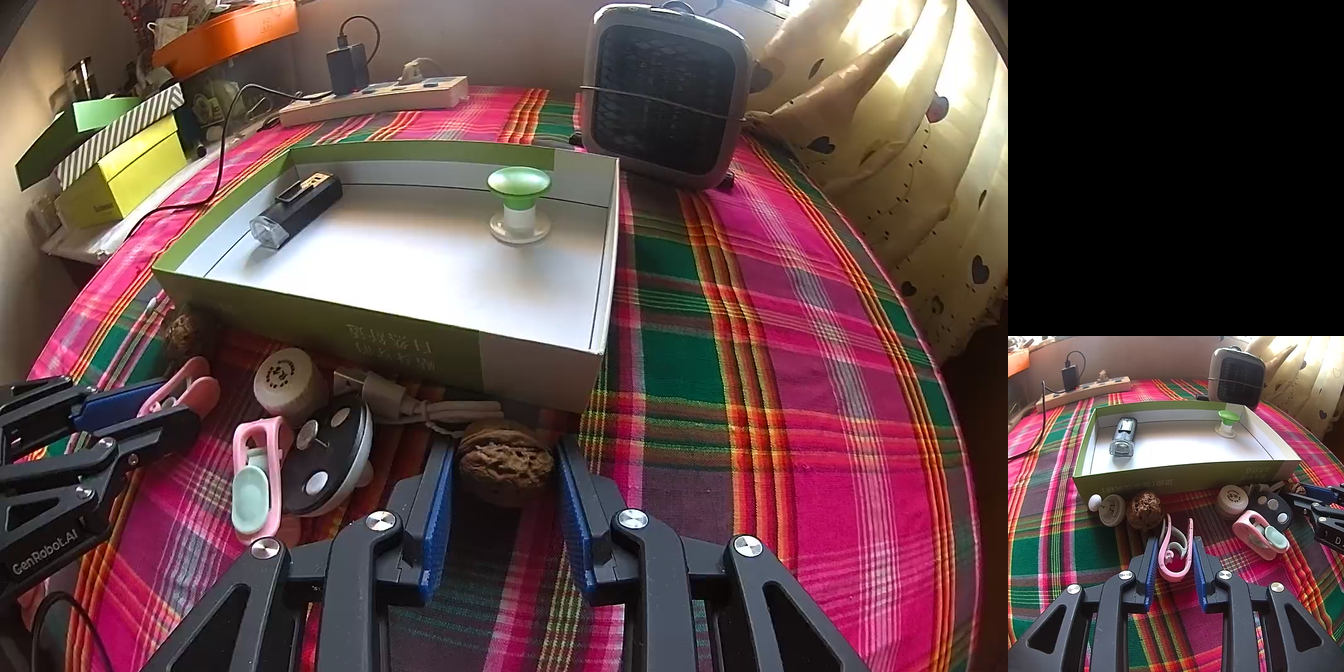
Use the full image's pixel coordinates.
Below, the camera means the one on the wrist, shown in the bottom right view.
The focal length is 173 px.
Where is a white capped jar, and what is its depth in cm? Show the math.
Position in the image: (1231, 501)
Edge pixels: (1218, 493), (1244, 510)
Apparent size = sqrt((1244 - 1218)^2 + (510 - 493)^2) = 31 px
Physical size: about 2.6 cm
Distance = focal length * physical size / apparent size = 173 * 2.6 / 31 = 14.5 cm
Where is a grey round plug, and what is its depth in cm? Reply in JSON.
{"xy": [1112, 509], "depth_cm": 12.8}
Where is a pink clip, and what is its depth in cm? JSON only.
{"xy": [1174, 560], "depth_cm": 10.8}
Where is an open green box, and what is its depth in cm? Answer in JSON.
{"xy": [1174, 475], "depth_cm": 13.9}
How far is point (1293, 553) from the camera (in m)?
0.129
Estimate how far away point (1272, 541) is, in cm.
11.3
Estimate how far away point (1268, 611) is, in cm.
5.5
